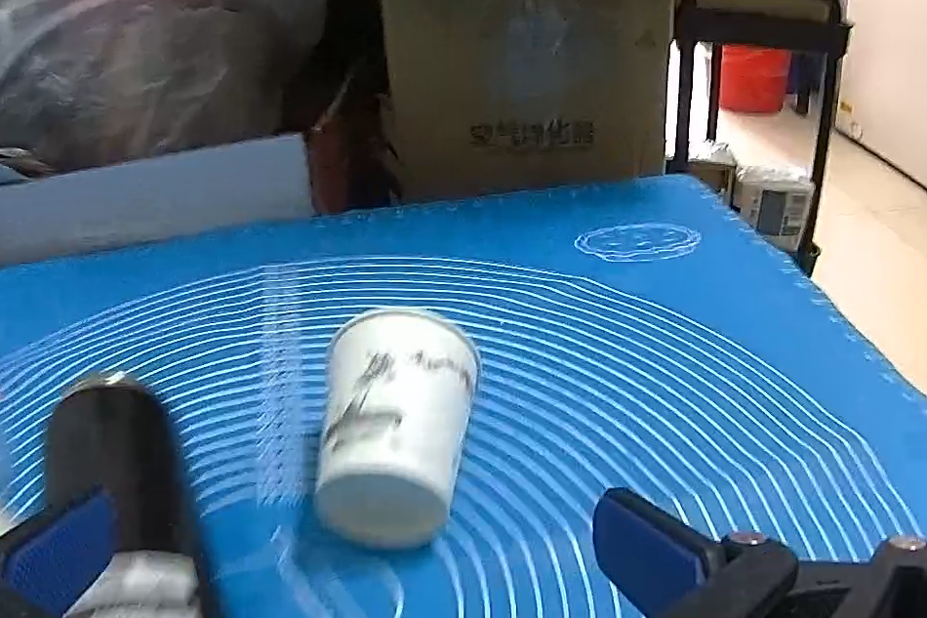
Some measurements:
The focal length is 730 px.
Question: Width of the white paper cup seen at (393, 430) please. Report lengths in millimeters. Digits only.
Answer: 56

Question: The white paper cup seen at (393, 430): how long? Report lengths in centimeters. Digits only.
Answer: 10.2

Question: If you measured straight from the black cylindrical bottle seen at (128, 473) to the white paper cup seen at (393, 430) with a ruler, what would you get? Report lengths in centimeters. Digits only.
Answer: 10.0

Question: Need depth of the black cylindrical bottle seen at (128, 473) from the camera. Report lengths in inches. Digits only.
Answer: 9.9

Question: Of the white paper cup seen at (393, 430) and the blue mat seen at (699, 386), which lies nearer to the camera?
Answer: white paper cup

